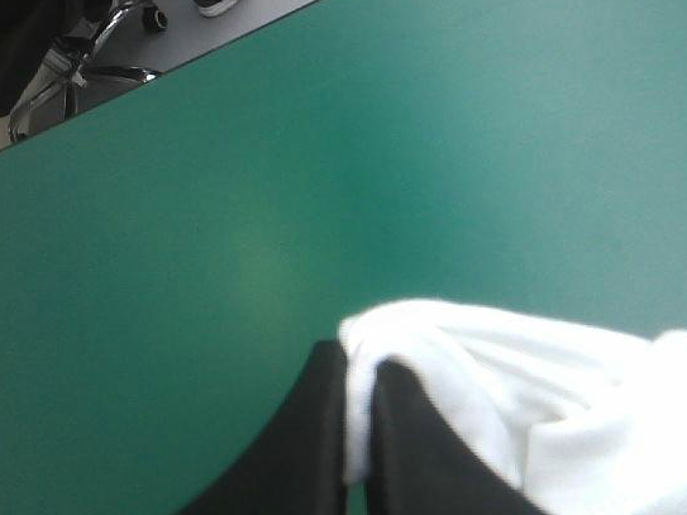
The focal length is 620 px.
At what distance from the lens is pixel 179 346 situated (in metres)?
0.294

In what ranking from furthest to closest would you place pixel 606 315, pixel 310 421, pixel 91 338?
pixel 91 338
pixel 606 315
pixel 310 421

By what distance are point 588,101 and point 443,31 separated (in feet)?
0.261

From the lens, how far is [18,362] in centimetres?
32.9

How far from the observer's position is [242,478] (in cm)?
7.5

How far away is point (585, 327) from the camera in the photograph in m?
0.227

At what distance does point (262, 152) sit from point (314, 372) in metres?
0.225

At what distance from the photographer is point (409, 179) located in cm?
27.6

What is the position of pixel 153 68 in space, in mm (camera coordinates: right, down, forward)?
(-481, -480, 1580)

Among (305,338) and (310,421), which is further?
(305,338)

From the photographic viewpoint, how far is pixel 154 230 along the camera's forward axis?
323mm

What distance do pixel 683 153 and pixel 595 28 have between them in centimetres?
7.0

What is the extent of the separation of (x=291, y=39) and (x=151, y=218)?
120 mm

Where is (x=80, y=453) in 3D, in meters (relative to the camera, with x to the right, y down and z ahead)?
(-0.119, 0.089, 0.295)

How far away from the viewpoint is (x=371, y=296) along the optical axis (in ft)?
0.866

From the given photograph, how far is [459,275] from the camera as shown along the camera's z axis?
25.2 cm

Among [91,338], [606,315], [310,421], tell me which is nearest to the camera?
[310,421]

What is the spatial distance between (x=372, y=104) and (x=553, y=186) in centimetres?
9.6

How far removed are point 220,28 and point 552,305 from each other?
4.825ft

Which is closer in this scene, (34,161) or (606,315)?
(606,315)

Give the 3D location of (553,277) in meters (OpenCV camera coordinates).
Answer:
(0.080, 0.008, 0.237)

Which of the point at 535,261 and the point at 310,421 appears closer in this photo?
the point at 310,421

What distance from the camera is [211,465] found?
26.7 centimetres
